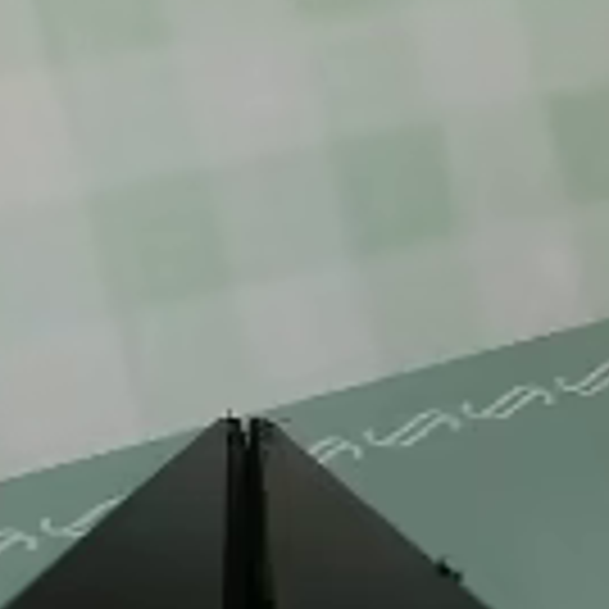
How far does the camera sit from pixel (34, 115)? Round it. 13 inches
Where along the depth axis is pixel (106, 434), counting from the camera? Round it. 13 inches
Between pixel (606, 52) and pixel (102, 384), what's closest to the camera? pixel (102, 384)
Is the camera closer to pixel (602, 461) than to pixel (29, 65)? no
